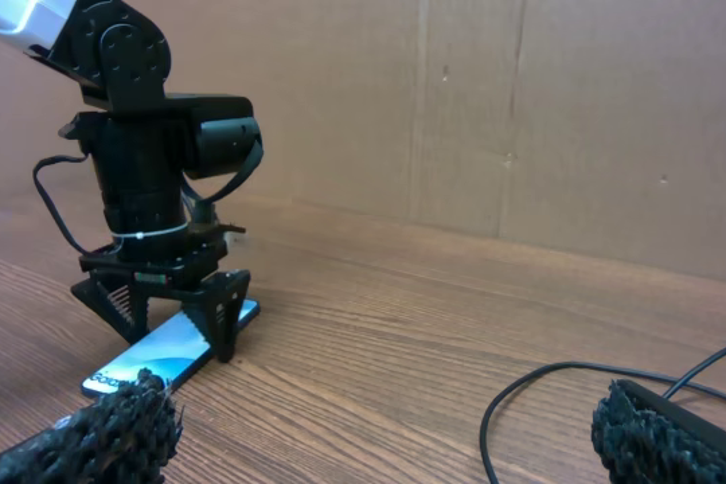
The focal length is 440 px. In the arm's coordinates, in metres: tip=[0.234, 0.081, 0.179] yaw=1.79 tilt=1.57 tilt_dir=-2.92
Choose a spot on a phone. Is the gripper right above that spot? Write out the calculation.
Phone: pixel (174, 350)
Spot straight below the gripper: below the image
Offset right in the image ≈ -0.200 m
Offset up in the image ≈ 0.243 m
Image right, in the arm's axes = (cos(yaw), sin(yaw)) = (cos(1.79), sin(1.79)) = (-0.217, 0.976)
Image up, in the arm's axes = (-sin(yaw), cos(yaw)) = (-0.976, -0.217)
Move = offset right * image right + offset up * image up = -0.200 * (-0.217, 0.976) + 0.243 * (-0.976, -0.217) = (-0.194, -0.248) m
Goal = tip + move = (0.234, 0.081) + (-0.194, -0.248) = (0.040, -0.167) m
Distance to move = sqrt((-0.194)^2 + (-0.248)^2) = 0.315 m
Lined up (within 0.02 m)? 0.315 >= 0.02, so no
